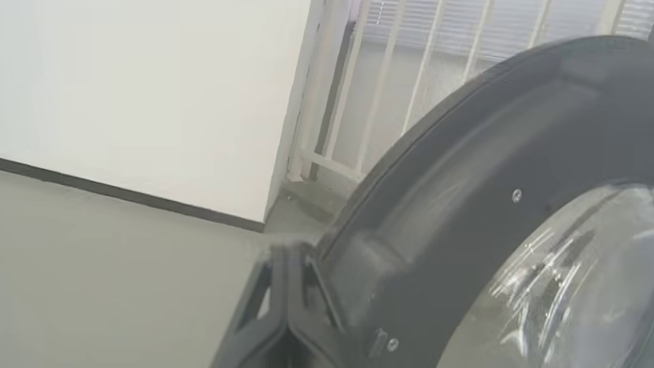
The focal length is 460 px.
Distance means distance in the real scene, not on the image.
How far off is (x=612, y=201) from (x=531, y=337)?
0.091m

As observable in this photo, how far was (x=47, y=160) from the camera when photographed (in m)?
1.418

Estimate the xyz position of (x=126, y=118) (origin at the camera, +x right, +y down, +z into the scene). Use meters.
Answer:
(-0.617, -0.201, 1.374)

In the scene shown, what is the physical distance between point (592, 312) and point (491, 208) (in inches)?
3.56

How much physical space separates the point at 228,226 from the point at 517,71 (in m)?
1.341

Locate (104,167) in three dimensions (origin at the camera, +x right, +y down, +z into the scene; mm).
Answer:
(-713, -52, 1426)

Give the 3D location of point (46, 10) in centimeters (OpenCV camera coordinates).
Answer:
(-83.4, -51.5, 129.2)

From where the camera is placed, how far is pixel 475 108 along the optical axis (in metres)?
0.232

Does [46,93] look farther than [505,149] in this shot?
Yes

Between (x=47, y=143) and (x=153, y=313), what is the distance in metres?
0.790

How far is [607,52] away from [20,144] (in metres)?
1.616

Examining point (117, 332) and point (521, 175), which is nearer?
point (521, 175)

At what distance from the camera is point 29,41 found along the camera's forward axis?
1316mm

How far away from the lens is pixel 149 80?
1347 mm

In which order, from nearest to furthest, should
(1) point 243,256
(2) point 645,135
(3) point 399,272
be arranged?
(3) point 399,272
(2) point 645,135
(1) point 243,256

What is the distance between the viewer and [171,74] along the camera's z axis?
1.321 meters

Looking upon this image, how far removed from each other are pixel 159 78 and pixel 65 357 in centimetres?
82.7

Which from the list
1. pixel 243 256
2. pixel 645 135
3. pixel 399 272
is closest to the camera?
pixel 399 272

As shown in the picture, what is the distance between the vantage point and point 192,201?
4.811ft

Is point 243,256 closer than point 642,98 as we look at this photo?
No

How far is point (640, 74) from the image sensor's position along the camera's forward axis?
0.260 meters

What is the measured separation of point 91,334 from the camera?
2.841ft

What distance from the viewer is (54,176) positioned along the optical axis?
1.447 metres
